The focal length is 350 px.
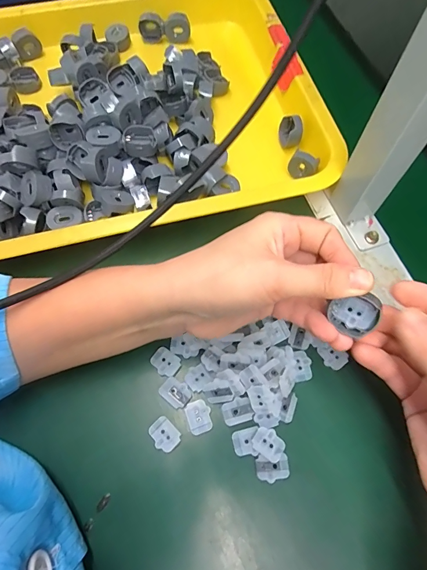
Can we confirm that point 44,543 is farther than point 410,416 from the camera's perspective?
No

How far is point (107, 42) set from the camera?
1.259 ft

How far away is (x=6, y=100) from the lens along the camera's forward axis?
0.34 metres

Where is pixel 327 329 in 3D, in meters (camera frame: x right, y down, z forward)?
(0.065, 0.025, 0.203)

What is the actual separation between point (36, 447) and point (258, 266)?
19.8cm

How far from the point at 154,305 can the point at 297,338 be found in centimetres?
12.4

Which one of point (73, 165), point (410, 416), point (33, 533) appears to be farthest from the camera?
point (73, 165)

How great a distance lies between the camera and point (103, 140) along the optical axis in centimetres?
29.7

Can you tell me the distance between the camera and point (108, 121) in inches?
11.84

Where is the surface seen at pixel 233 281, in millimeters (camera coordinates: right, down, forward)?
(10, -2, 186)

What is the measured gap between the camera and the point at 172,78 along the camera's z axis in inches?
12.97

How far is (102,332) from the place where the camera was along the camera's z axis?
210mm

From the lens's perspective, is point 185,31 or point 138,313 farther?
point 185,31

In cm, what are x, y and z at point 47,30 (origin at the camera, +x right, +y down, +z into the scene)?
(-18.3, -28.1, 39.2)

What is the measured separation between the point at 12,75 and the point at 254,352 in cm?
37.1

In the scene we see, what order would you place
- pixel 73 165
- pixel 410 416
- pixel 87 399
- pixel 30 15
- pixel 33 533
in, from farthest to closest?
1. pixel 30 15
2. pixel 73 165
3. pixel 87 399
4. pixel 410 416
5. pixel 33 533

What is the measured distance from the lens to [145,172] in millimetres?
303

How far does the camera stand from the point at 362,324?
0.20 metres

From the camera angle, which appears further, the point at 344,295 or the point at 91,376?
the point at 91,376

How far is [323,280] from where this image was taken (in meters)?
0.19

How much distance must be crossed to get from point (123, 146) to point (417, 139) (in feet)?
0.73

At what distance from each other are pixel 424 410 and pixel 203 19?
1.511ft

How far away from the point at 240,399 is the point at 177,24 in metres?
0.40
